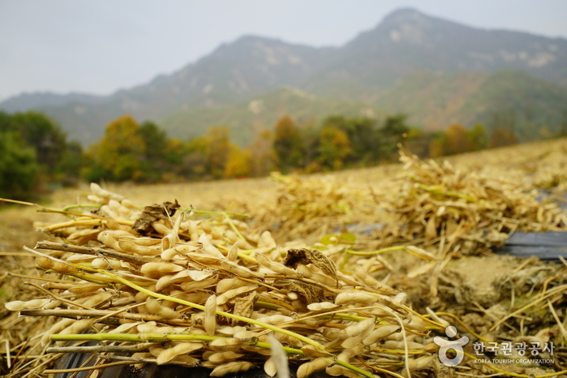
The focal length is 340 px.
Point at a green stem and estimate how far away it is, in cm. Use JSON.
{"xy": [203, 308], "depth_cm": 45.7}
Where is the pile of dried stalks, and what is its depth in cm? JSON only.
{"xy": [313, 207], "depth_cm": 133.1}
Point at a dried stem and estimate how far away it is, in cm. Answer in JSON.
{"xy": [102, 314], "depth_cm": 45.3}
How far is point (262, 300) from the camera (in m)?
0.495
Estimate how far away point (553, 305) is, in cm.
69.0
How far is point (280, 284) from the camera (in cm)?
49.0
